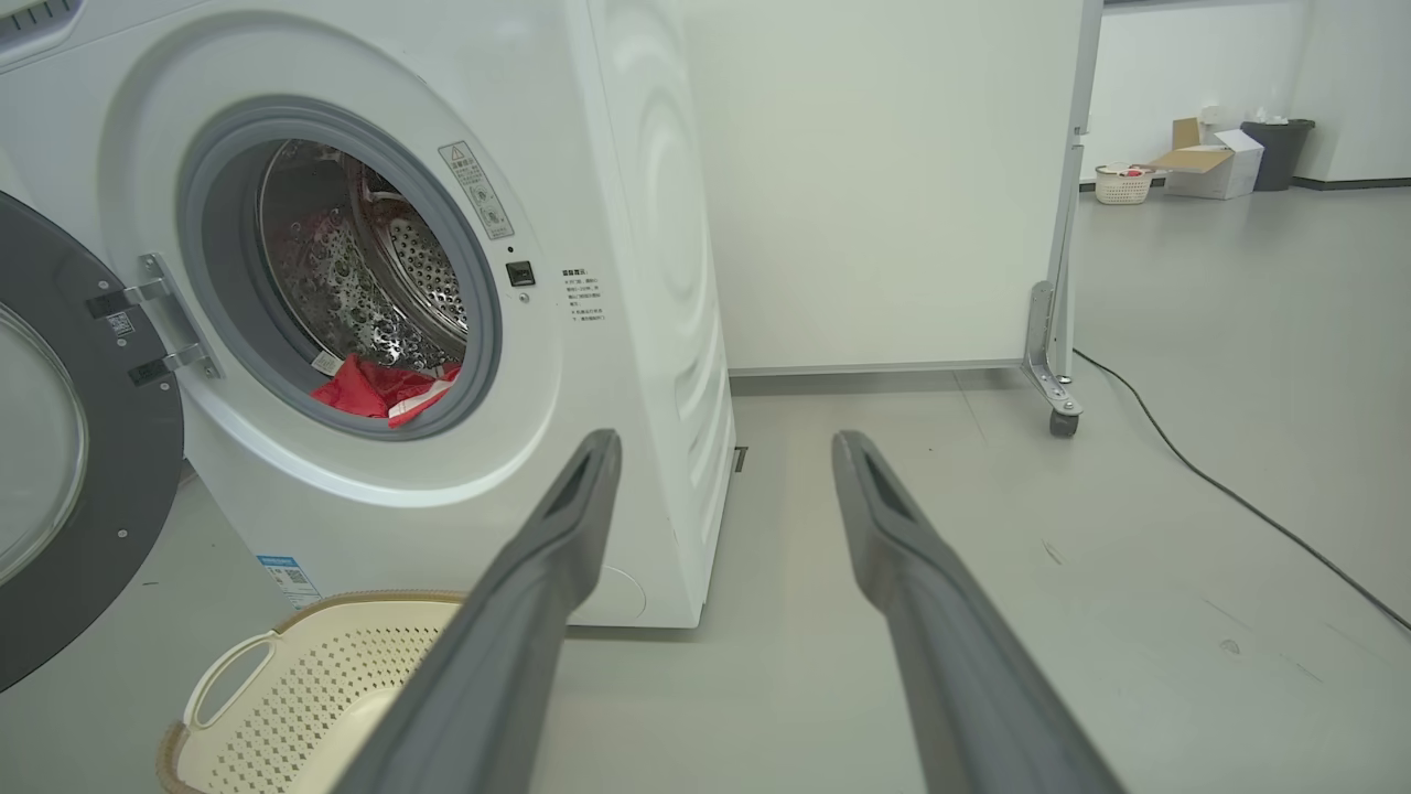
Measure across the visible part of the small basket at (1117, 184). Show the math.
Physical span ≈ 22.7 cm
Endpoints: (1096, 184), (1150, 184)
Apparent span = 1150 − 1096 = 54 px
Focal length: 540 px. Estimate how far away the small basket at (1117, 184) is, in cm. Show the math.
Depth = focal length × physical span ÷ apparent span = 540 × 22.7 ÷ 54 = 227.0 cm
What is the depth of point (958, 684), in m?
0.062
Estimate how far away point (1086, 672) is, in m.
0.553
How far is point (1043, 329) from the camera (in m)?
0.993
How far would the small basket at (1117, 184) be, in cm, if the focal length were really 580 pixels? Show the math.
Depth = focal length × physical span ÷ apparent span = 580 × 22.7 ÷ 54 = 243.8 cm
